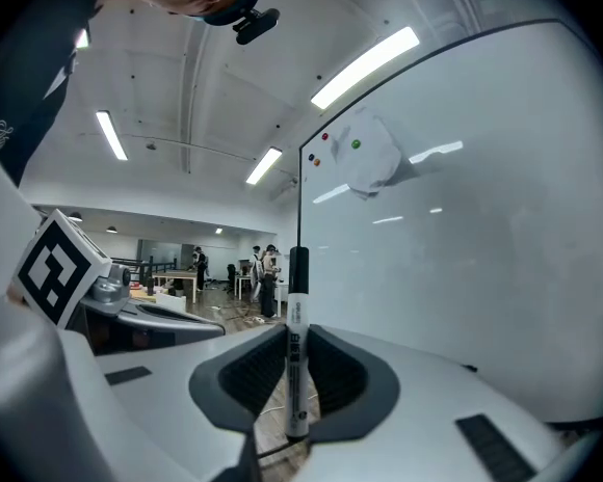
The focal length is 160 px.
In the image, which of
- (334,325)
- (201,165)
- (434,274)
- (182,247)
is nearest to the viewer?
(434,274)

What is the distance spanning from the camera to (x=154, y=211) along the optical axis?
279.2cm

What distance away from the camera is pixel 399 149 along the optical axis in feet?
1.120

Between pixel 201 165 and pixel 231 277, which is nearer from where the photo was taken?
pixel 201 165

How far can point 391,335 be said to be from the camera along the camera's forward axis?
1.017 feet

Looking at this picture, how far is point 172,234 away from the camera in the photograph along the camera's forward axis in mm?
4260

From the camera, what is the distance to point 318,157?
620 mm

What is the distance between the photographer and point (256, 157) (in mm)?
3114

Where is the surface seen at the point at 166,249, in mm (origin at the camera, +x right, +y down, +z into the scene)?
(-4526, 251, 4285)

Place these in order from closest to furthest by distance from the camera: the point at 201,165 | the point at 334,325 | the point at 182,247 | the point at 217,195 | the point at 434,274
the point at 434,274 → the point at 334,325 → the point at 201,165 → the point at 217,195 → the point at 182,247

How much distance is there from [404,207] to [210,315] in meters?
3.942

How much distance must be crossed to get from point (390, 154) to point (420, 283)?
0.309m

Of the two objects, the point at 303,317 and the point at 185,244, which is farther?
the point at 185,244

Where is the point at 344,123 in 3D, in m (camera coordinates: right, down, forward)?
(0.163, -0.443, 0.505)

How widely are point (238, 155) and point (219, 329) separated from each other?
12.136ft

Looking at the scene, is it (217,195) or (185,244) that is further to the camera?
(185,244)

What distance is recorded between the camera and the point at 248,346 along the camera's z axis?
0.070 m

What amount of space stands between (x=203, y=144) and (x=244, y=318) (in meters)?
3.730

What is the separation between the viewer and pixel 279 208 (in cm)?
478.3

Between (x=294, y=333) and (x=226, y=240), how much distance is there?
5623 millimetres

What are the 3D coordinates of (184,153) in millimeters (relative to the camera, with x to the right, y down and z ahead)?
(-2501, -1934, 2676)

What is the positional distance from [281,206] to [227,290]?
3.432 meters

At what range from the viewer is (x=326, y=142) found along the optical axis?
58.2cm
